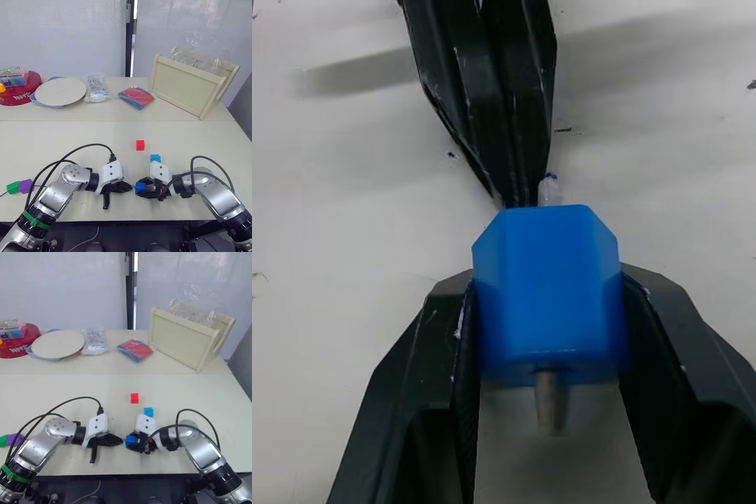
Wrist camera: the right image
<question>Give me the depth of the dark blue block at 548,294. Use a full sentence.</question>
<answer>The estimated depth of the dark blue block at 548,294 from the camera is 7.5 centimeters.</answer>
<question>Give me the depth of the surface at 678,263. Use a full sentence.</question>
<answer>The estimated depth of the surface at 678,263 from the camera is 9.5 centimeters.</answer>
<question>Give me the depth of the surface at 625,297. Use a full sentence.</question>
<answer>The estimated depth of the surface at 625,297 from the camera is 7.9 centimeters.</answer>
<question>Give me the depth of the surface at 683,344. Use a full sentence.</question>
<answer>The estimated depth of the surface at 683,344 from the camera is 6.2 centimeters.</answer>
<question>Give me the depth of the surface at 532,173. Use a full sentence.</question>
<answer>The estimated depth of the surface at 532,173 from the camera is 9.6 centimeters.</answer>
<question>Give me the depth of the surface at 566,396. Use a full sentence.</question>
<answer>The estimated depth of the surface at 566,396 from the camera is 8.6 centimeters.</answer>
